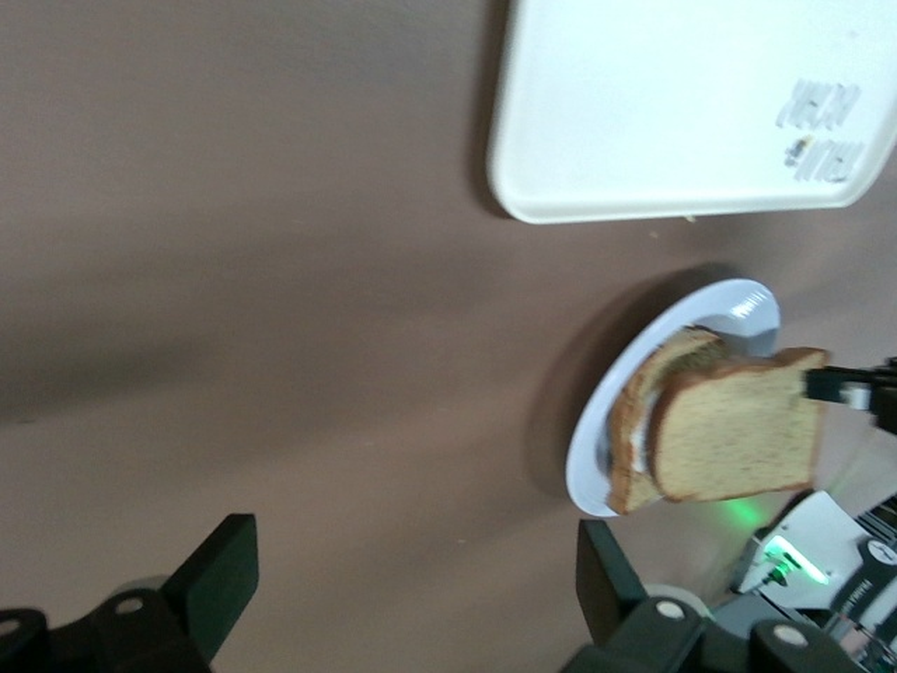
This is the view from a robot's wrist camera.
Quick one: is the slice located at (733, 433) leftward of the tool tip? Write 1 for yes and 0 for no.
0
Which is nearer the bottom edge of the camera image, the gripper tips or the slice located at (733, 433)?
the gripper tips
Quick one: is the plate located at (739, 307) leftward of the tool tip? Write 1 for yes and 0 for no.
0
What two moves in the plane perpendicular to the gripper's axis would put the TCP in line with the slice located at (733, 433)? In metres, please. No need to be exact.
0.22m right, then 0.03m down
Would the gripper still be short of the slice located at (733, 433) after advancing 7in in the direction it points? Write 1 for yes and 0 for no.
1
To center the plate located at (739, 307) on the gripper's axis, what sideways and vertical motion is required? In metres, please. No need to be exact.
0.22m right, then 0.07m up
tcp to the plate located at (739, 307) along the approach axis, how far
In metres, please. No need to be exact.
~0.24m
